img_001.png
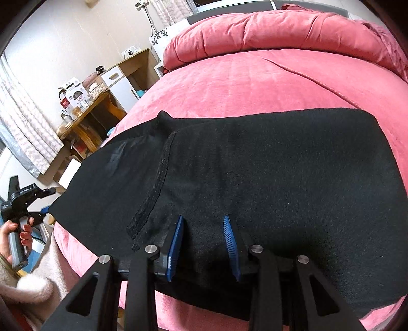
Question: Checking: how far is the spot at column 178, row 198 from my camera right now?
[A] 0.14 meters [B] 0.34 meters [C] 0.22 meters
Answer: A

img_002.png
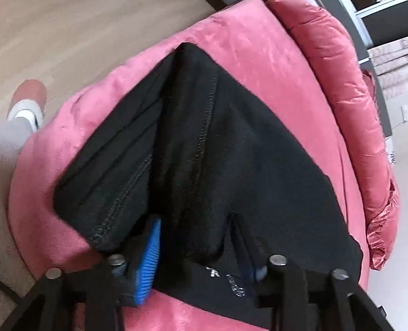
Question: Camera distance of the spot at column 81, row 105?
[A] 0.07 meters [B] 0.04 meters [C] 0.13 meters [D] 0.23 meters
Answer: C

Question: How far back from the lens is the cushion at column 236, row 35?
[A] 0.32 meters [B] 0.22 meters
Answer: A

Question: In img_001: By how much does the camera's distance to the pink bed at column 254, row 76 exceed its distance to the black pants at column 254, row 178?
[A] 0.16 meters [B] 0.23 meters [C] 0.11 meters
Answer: A

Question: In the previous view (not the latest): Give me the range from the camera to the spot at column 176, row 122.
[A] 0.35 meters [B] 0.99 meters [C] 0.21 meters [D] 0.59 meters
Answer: C

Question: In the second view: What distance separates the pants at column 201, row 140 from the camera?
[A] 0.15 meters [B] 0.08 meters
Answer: A

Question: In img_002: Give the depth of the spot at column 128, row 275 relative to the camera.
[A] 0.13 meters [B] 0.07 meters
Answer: B

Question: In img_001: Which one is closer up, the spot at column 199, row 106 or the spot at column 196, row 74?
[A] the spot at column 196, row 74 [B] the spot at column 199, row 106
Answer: B

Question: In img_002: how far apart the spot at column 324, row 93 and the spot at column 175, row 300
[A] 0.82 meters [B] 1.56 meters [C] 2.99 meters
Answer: A

